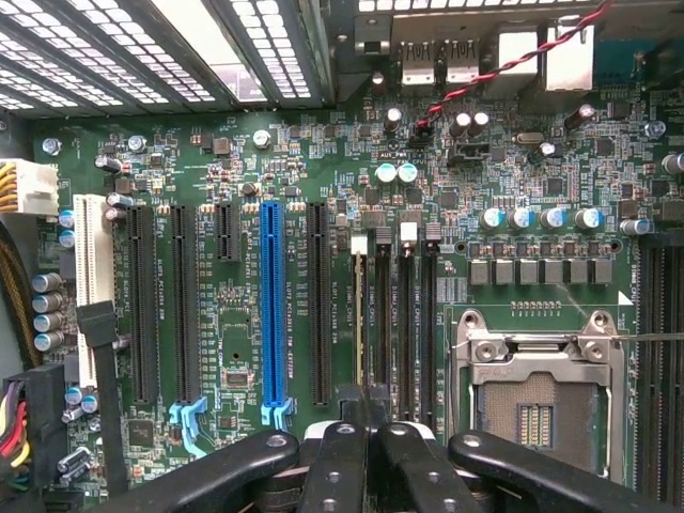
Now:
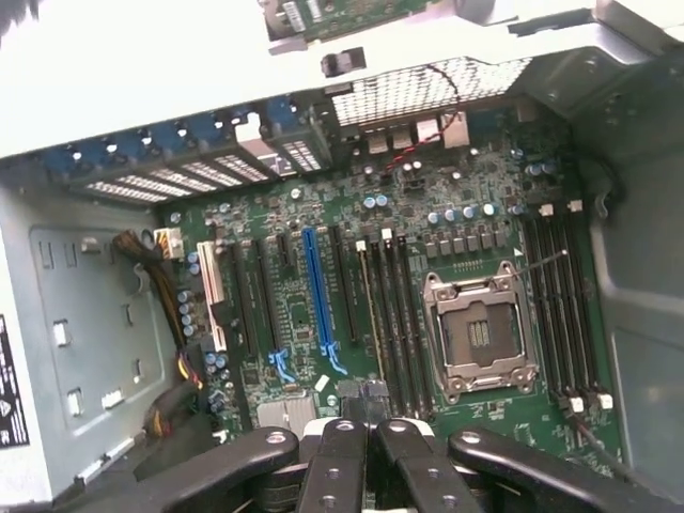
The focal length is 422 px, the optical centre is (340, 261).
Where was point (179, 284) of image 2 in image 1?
[43, 261]
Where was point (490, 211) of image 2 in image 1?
[593, 221]
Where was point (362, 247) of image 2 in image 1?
[361, 248]
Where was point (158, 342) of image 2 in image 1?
out of view
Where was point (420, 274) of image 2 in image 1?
[452, 308]
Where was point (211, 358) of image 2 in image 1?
[74, 395]
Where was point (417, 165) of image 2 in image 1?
[481, 118]
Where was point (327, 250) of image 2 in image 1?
[300, 244]
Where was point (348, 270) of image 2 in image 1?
[331, 284]
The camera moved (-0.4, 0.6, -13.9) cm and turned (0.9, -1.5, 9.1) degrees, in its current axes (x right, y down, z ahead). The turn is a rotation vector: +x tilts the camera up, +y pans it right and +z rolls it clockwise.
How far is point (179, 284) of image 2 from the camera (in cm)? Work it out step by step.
Same point in image 1: (43, 261)
Lens distortion: small
Corrected for the turn = (43, 261) rotated by (-0.9, 1.5, -9.1) degrees = (63, 313)
Disparity in x = 63 - 179 = -116 px
Pixels from centre = 63 - 340 = -277 px
Depth = (focal length * move right - pixels from centre * move ahead) / disparity = (422 * (-0.4) - (-277) * (-13.9)) / (-116) = (-168.8 - 3850.3) / (-116) = -4019.1 / (-116) = 34.6 cm
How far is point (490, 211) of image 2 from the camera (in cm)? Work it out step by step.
Same point in image 1: (593, 221)
Lens distortion: small
Corrected for the turn = (593, 221) rotated by (-0.9, 1.5, -9.1) degrees = (598, 186)
Disparity in x = 598 - 490 = 108 px
Pixels from centre = 598 - 340 = 258 px
Depth = (focal length * move right - pixels from centre * move ahead) / disparity = (422 * (-0.4) - 258 * (-13.9)) / 108 = (-168.8 - (-3586.2)) / 108 = 3417.4 / 108 = 31.6 cm
